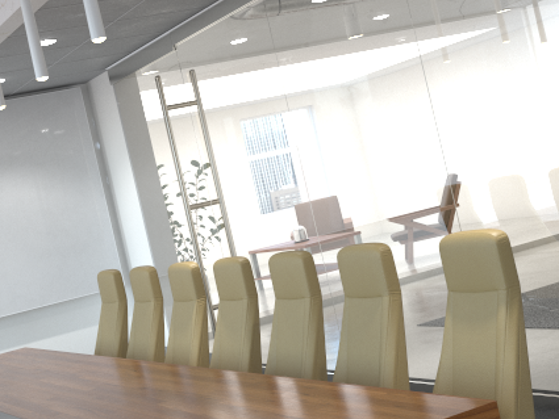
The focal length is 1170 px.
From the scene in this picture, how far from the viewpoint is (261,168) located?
10.5 m

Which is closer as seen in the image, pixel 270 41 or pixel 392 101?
pixel 392 101

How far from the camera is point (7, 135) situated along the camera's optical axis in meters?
13.5

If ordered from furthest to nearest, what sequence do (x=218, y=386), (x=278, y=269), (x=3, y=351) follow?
(x=3, y=351)
(x=278, y=269)
(x=218, y=386)

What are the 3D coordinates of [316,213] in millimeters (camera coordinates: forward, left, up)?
(9753, -303, -31)

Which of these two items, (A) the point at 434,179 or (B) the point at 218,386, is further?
(A) the point at 434,179

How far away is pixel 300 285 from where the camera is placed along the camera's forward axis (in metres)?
6.39

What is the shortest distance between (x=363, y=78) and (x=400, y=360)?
3.54 m

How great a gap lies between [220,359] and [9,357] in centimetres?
266

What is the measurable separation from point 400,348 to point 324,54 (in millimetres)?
3982

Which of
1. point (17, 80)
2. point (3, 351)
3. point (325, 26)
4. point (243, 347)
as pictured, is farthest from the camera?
point (3, 351)

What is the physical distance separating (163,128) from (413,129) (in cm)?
455

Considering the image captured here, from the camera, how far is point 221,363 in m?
7.30

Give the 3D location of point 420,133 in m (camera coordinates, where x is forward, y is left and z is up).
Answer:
(8.21, -0.98, 0.54)

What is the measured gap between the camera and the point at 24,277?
13497mm

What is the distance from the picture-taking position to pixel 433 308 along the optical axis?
853 centimetres

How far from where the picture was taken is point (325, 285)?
9878 mm

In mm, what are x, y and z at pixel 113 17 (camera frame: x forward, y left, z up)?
(10019, 1439, 1668)

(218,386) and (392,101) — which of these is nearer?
(218,386)

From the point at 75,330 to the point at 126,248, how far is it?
1.15 m

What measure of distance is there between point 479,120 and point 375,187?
1.45m

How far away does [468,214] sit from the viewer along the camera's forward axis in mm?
7922

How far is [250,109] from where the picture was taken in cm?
1040
